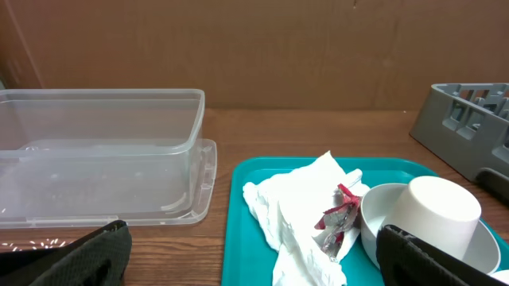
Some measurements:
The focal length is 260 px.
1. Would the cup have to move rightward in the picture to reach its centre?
no
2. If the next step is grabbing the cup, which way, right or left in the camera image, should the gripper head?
right
